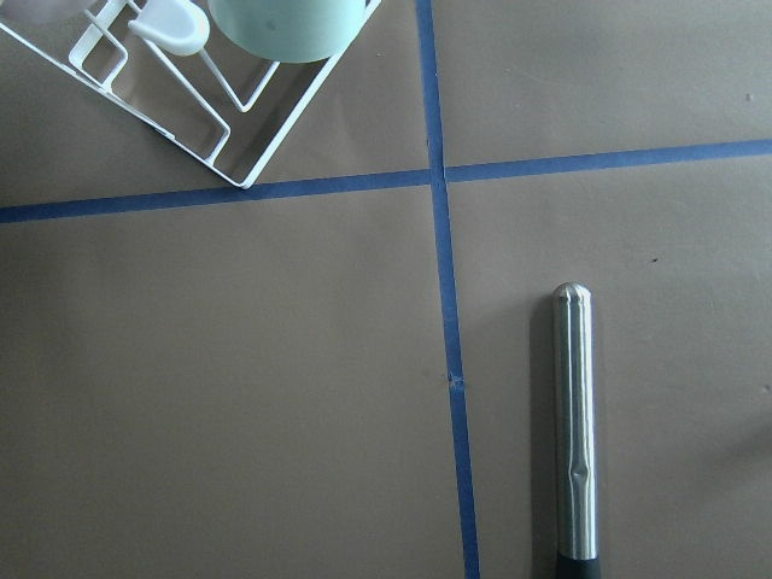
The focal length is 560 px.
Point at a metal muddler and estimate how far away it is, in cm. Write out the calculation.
Position in the image: (572, 298)
Opposite edges: (556, 430), (593, 430)
Size in the image = 593 - 556 = 37 px
Physical size ≈ 2.3 cm
Distance = focal length · physical size / size in the image = 560 · 2.3 / 37 = 34.8 cm
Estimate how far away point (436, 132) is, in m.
0.356
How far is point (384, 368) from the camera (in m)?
0.363
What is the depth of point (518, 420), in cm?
36.7
